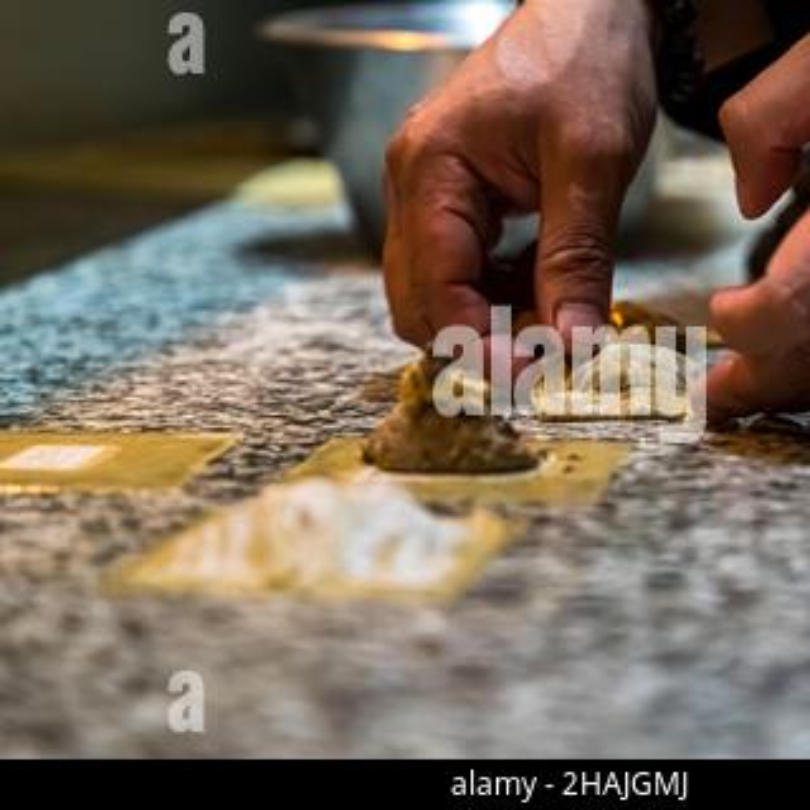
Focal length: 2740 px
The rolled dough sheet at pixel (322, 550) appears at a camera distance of 62.9 centimeters.
